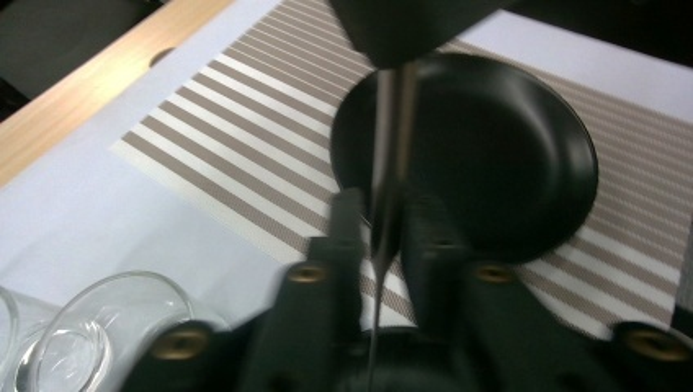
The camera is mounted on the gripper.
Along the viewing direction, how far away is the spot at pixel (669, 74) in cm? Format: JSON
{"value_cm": 35.3}
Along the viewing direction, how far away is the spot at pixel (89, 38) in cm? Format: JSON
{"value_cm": 75.7}
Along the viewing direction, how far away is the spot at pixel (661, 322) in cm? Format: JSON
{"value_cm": 24.4}
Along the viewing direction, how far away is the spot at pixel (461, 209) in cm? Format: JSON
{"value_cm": 27.7}
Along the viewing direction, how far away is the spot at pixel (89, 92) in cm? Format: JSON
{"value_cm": 38.0}
